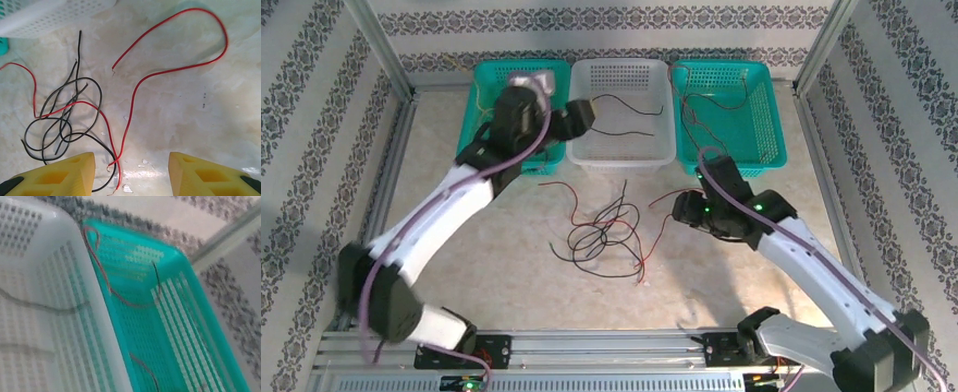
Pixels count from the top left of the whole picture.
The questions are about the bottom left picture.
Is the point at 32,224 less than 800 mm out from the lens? yes
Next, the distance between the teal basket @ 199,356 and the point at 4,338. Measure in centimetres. They're about 35.1 cm apart.
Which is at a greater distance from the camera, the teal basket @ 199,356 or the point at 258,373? The point at 258,373 is the more distant one.
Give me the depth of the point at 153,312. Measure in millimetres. Around 672 mm.
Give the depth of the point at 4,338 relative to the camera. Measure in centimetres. Looks like 41.3 cm.
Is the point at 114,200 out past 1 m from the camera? no
